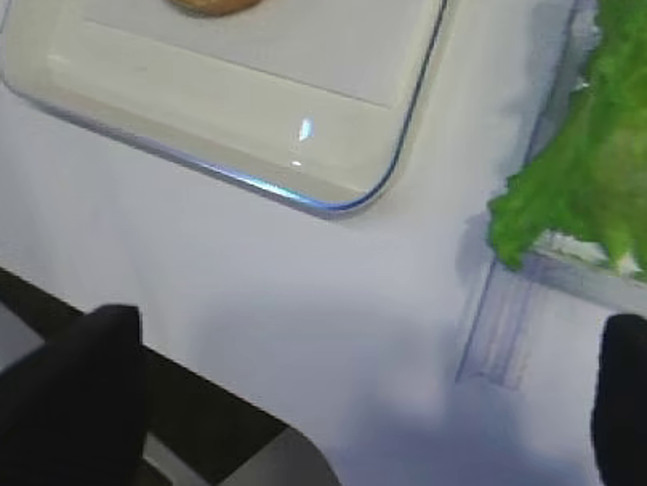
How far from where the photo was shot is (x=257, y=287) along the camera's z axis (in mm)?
363

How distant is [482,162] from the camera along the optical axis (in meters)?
0.309

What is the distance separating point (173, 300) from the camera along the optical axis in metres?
0.389

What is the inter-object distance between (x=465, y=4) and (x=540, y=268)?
0.115m

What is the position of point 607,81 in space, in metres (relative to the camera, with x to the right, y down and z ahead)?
(0.080, -0.046, 0.214)

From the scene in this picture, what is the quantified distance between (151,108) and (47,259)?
0.338ft

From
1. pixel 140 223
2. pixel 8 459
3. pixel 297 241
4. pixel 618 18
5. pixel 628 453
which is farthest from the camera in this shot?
pixel 140 223

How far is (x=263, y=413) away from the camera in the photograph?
36.0 centimetres

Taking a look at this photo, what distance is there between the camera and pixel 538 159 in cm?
24.0

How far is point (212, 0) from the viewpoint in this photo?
36.4cm

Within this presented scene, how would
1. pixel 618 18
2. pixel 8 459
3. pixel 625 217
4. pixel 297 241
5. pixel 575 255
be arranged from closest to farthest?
pixel 8 459, pixel 618 18, pixel 625 217, pixel 575 255, pixel 297 241

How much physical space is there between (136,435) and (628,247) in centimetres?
19.6

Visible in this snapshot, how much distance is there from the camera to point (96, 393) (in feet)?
0.346

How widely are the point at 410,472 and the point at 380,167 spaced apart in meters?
0.124

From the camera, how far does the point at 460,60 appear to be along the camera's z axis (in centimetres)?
31.7

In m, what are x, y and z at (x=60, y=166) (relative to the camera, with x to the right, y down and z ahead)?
(-0.142, -0.042, 0.436)

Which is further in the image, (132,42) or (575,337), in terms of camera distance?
(132,42)

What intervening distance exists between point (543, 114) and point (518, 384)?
10.4 cm

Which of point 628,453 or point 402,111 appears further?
point 402,111

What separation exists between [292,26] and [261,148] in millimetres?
58

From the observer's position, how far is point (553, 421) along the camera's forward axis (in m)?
0.289

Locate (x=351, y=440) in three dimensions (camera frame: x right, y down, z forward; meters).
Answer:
(0.012, 0.082, 0.333)

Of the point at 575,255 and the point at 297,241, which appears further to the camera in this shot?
the point at 297,241
